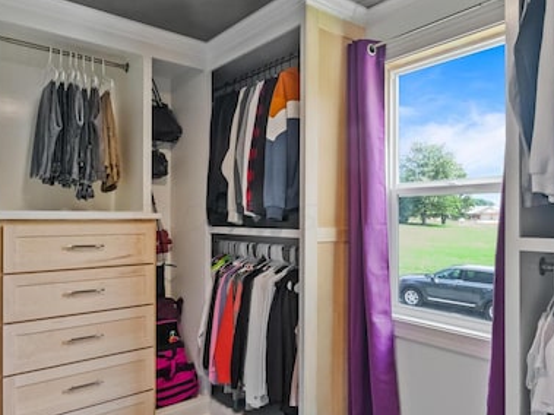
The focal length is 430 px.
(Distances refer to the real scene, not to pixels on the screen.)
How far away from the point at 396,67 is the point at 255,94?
2.40 ft

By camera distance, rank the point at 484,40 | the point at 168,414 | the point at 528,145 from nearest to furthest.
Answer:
the point at 528,145 → the point at 484,40 → the point at 168,414

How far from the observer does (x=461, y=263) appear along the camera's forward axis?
6.82 ft

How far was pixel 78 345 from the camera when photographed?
1935 mm

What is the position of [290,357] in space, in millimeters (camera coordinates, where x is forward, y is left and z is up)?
(2122, -56, -738)

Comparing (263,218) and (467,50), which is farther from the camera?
(263,218)

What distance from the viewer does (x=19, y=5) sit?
6.18ft

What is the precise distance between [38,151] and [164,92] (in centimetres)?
103

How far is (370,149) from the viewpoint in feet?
6.93

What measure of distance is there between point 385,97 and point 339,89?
0.27 meters

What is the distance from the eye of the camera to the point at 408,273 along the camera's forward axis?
227 cm

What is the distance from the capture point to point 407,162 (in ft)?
7.48

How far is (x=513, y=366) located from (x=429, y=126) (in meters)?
1.20

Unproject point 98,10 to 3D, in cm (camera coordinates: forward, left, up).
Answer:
(212, 92, 101)

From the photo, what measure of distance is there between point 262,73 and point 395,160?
925 mm

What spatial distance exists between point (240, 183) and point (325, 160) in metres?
0.49

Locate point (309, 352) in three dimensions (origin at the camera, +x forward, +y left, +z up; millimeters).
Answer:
(2044, -142, -686)

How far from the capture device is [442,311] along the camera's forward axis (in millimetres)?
2133

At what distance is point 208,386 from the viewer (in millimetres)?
2617

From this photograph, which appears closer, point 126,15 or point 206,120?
point 126,15

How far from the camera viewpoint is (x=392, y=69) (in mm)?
2314

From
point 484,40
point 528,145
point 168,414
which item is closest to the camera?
point 528,145

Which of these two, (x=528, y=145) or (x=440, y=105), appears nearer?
(x=528, y=145)
